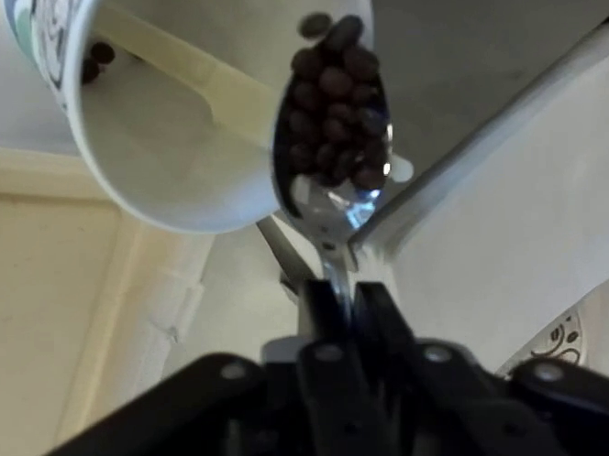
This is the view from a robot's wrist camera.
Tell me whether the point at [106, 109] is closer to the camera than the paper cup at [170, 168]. no
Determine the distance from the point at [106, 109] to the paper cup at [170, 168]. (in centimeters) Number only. 5.1
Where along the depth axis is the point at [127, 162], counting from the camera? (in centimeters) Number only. 19.4
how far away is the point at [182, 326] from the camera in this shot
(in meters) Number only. 0.314
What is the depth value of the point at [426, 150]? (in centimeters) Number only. 24.4
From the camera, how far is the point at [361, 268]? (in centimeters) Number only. 24.1
